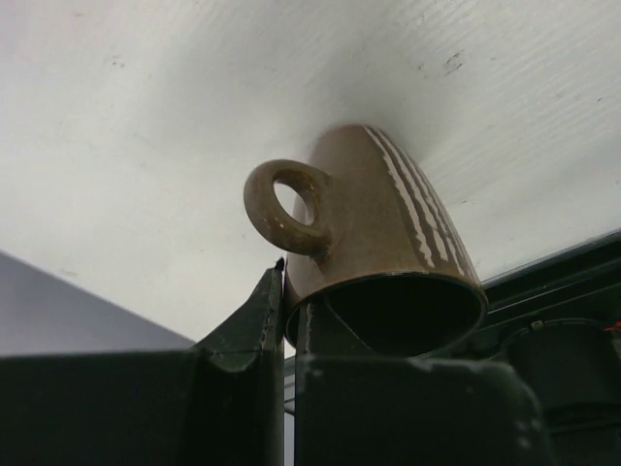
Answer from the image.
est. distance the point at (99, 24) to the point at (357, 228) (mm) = 128
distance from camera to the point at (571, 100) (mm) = 154
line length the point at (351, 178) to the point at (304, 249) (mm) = 38
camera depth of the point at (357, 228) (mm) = 116
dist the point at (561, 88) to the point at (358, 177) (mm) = 93
